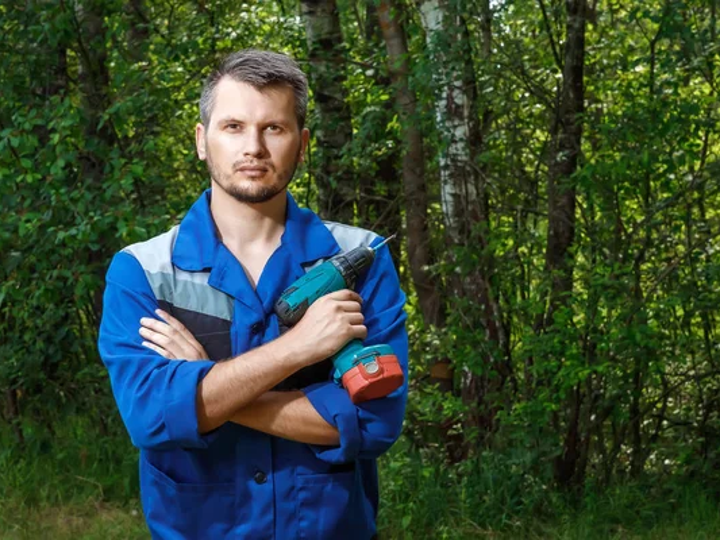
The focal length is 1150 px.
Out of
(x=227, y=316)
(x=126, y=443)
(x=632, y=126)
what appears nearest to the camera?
(x=227, y=316)

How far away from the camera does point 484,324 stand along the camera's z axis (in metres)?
6.65

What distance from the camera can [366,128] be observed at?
6.94 meters

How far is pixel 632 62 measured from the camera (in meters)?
6.23

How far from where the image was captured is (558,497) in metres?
6.22

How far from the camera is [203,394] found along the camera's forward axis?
255 centimetres

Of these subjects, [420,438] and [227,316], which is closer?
[227,316]

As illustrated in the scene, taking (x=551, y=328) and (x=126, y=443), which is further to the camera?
(x=126, y=443)

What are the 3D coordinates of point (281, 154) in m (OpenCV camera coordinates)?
(-0.18, -0.27, 2.68)

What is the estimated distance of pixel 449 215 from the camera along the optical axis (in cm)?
674

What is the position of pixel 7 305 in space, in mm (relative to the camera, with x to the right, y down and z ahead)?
(-2461, 250, 8034)

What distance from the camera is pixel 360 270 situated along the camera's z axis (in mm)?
2715

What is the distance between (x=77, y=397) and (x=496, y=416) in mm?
3097

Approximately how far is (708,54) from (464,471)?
259cm

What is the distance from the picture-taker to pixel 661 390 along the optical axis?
6.76 m

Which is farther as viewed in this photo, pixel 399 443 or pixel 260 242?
pixel 399 443

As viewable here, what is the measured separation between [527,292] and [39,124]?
3291mm

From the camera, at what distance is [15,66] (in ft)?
24.9

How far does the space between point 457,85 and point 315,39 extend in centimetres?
137

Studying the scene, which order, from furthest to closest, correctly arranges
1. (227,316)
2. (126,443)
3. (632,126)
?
(126,443) → (632,126) → (227,316)

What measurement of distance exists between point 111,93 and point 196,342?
5144mm

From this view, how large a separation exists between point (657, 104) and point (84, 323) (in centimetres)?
449

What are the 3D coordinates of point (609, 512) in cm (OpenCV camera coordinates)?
(134, 130, 615)
